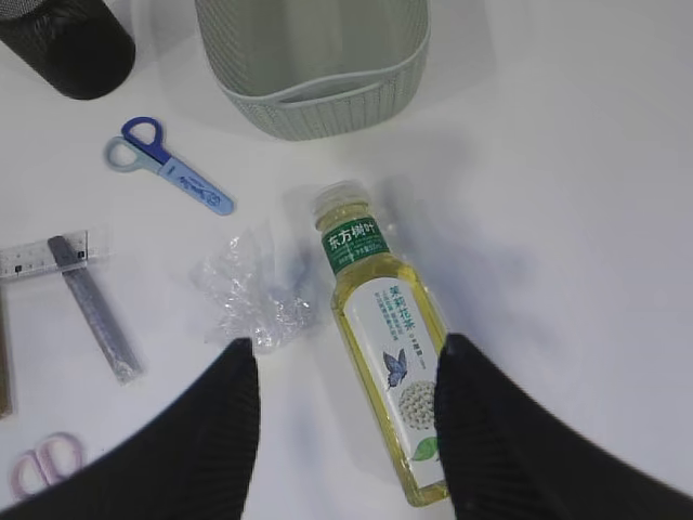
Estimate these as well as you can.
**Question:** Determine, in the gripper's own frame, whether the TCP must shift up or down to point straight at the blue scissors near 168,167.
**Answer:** down

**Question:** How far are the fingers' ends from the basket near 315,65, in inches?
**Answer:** around 14.3 in

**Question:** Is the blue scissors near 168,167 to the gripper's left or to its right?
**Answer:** left

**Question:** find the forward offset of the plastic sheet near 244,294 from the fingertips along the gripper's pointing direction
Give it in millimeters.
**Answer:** around 247 mm

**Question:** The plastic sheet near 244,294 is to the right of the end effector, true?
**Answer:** no

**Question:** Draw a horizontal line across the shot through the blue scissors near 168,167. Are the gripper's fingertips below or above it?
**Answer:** below

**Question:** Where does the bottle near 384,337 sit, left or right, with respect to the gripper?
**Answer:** right

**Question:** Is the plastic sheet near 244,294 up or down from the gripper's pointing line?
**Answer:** down

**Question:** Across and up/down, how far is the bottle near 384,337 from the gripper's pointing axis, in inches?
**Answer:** 1.1 in to the right; 4.3 in down

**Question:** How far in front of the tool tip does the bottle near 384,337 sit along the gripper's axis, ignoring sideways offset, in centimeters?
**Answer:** around 16.3 cm

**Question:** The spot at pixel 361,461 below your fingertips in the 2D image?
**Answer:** yes

